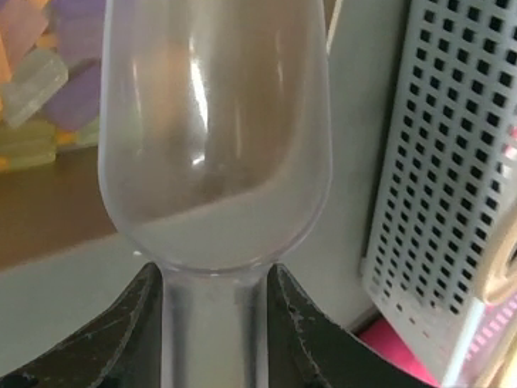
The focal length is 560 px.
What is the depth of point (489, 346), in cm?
37.7
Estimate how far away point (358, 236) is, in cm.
40.3
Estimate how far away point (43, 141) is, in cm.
18.9
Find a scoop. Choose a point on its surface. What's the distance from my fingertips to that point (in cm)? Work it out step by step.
Where the fingertips would meet: pixel (218, 275), depth ≈ 14.9 cm
Scoop: pixel (215, 155), depth ≈ 14.0 cm
Forward = object depth - fingertip depth = 14.0 - 14.9 = -0.9 cm
Right of the fingertips ≈ -0.1 cm
Down from the fingertips ≈ -3.1 cm
Distance = sqrt(forward^2 + right^2 + down^2) = sqrt((-0.9)^2 + (-0.1)^2 + (-3.1)^2) = 3.2 cm
